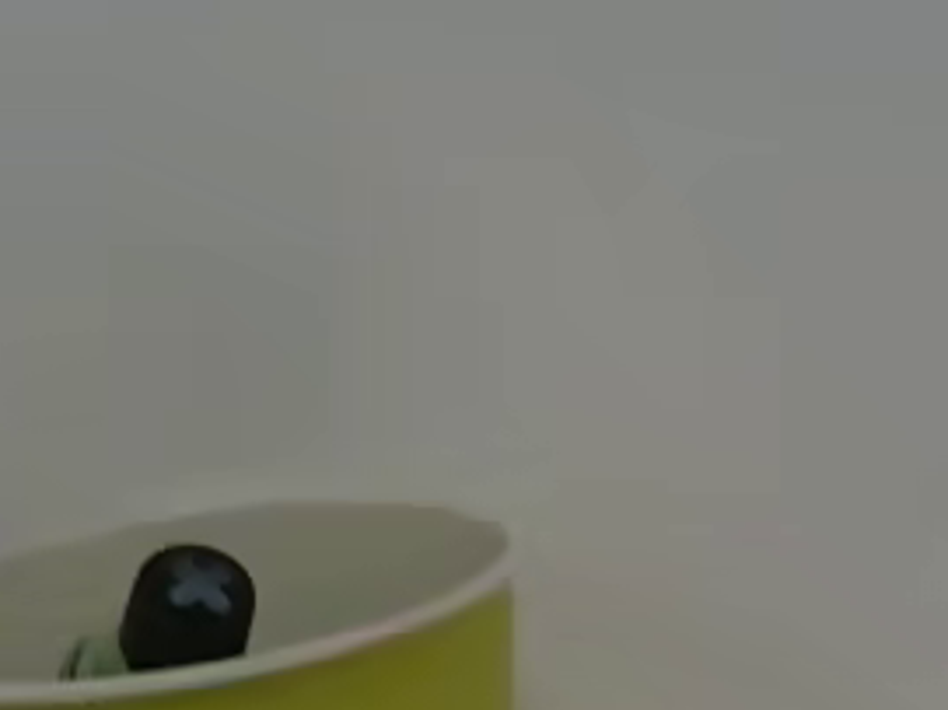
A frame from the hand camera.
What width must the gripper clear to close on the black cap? 3 cm
